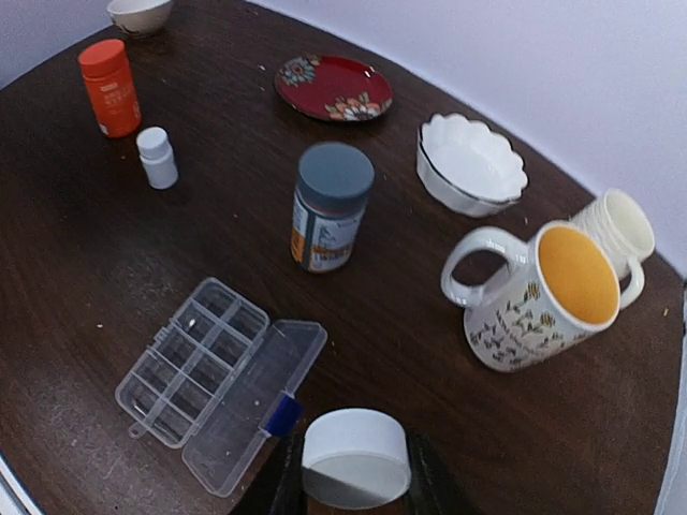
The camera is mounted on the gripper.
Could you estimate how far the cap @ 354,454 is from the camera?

7.1 centimetres

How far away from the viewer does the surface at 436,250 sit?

35.8 centimetres

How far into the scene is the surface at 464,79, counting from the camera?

51.9 centimetres

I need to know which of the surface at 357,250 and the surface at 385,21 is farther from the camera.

the surface at 385,21

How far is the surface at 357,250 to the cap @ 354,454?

27.3 centimetres

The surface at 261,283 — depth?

30.5 centimetres

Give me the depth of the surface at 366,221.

36.0 centimetres

